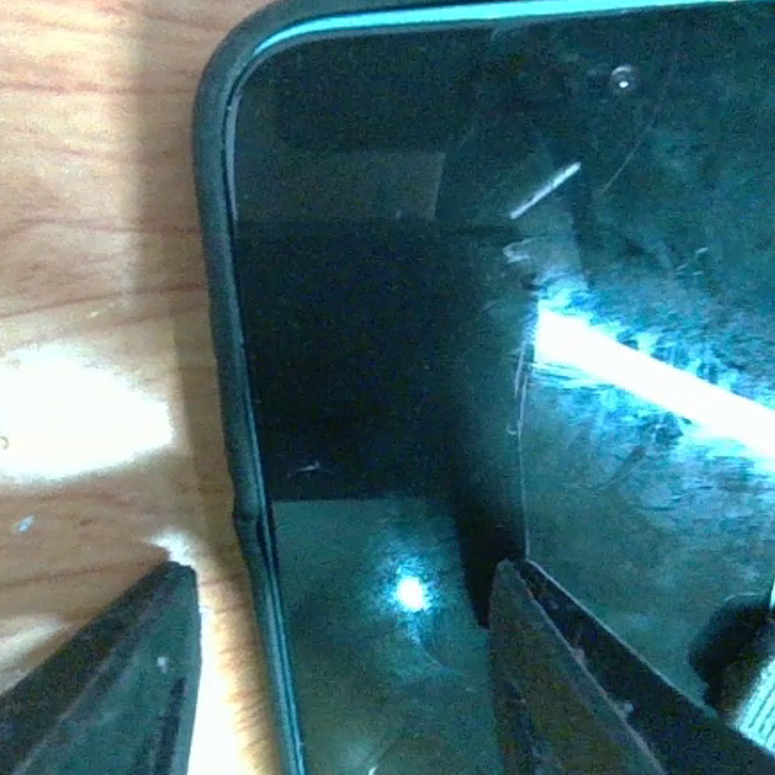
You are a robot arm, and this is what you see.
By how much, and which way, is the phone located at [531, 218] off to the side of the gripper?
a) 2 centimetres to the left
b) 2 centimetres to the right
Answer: b
